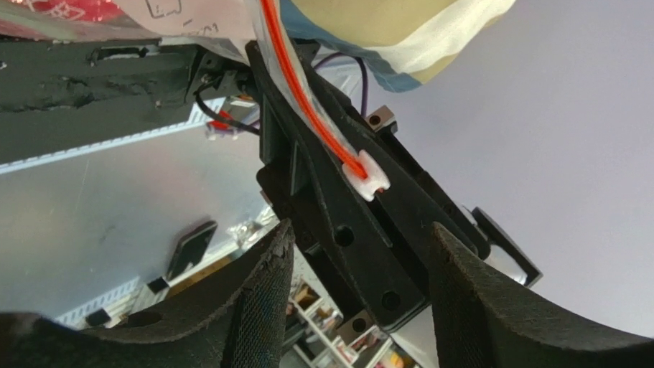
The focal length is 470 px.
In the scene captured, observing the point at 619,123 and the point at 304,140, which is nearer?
the point at 304,140

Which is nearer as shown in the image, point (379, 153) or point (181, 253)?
point (379, 153)

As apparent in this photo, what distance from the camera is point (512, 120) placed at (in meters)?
0.684

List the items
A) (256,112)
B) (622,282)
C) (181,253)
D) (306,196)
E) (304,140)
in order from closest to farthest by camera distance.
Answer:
(304,140) → (306,196) → (256,112) → (622,282) → (181,253)

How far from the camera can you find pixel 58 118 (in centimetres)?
39.2

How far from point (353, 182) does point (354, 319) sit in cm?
6.7

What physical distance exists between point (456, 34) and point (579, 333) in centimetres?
45.5

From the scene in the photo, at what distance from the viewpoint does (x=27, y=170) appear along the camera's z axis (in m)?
0.413

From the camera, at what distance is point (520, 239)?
0.735 meters

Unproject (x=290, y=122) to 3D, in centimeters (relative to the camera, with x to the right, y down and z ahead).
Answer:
(-1.4, -2.4, 17.9)

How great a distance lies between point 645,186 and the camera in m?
0.619

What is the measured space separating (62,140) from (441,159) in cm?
54.0

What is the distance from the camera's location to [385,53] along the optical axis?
46.6 cm

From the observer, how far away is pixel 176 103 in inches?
19.28

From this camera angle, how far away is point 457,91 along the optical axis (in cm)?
71.0

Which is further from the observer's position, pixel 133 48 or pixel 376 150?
pixel 133 48

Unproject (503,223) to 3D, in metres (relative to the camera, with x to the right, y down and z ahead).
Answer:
(0.288, 0.064, 0.740)

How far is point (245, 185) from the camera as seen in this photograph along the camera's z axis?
0.811 meters

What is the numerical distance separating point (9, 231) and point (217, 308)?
0.472 metres

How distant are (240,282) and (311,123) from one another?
0.283 feet

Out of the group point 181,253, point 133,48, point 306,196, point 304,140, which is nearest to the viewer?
point 304,140

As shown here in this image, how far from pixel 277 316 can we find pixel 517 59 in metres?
0.643

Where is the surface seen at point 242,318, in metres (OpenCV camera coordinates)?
(-0.015, 0.024, 0.085)
